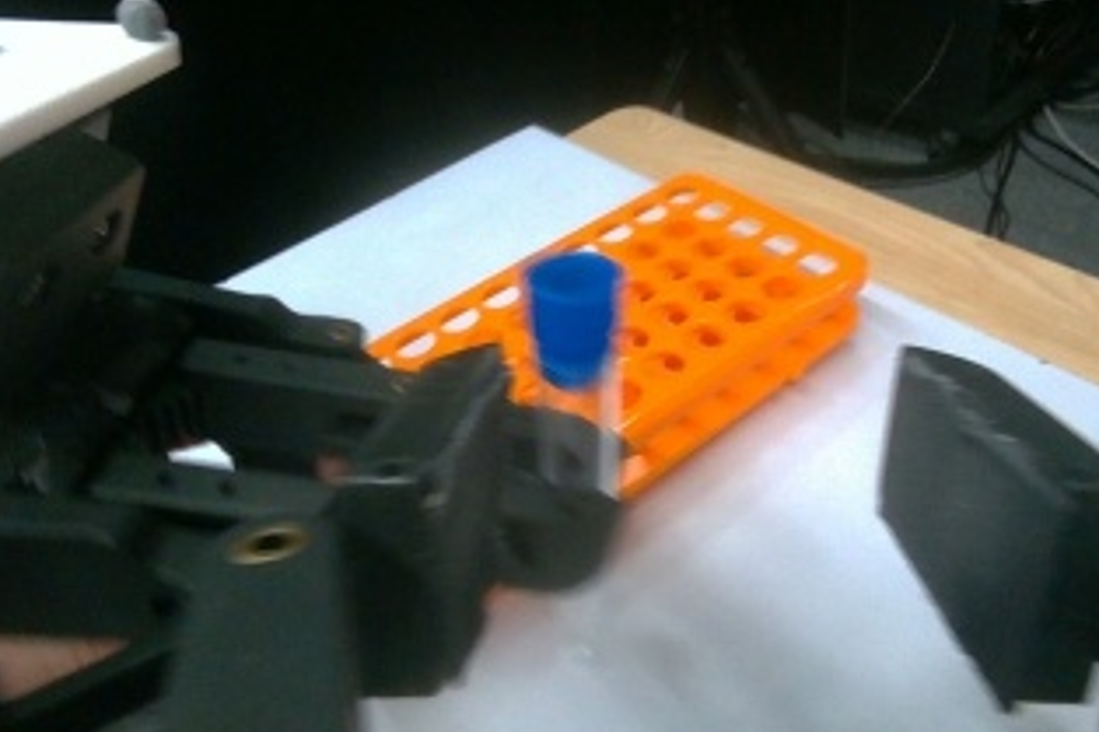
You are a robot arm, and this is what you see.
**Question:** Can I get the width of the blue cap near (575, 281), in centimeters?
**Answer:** 1.4 cm

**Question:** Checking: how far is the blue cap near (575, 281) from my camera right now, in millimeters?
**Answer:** 125 mm

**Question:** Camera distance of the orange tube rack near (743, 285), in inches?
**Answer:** 13.1 in

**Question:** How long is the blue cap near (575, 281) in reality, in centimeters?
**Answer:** 2.3 cm

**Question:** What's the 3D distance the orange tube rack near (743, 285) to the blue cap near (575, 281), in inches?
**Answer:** 8.6 in

